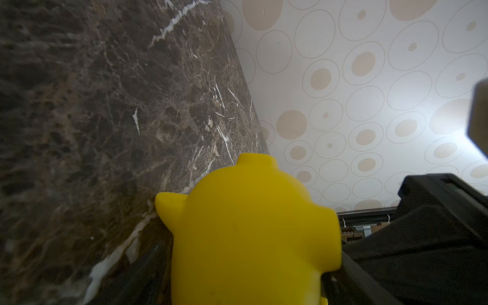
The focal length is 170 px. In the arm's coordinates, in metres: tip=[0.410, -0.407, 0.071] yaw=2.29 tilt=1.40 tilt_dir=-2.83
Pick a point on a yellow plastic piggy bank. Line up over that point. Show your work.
Yellow plastic piggy bank: at (256, 246)
Spot straight below the gripper: (241, 249)
Offset right in the image ≈ -0.011 m, ignoring height (the point only appears right of the landing spot because of the viewpoint)
Offset up in the image ≈ -0.002 m
Image right, in the arm's axes = (cos(yaw), sin(yaw)) = (cos(2.29), sin(2.29)) = (-0.659, 0.752)
Image up, in the arm's axes = (-sin(yaw), cos(yaw)) = (-0.752, -0.659)
Move = offset right × image right + offset up × image up = -0.011 × (-0.659, 0.752) + (-0.002) × (-0.752, -0.659) = (0.009, -0.007) m
Target = tip + move = (0.410, -0.407) + (0.009, -0.007) = (0.419, -0.414) m
Length of the move = √(0.009² + (-0.007)²) = 0.011 m
Lined up already (within 0.02 m)? 0.011 < 0.02, so yes
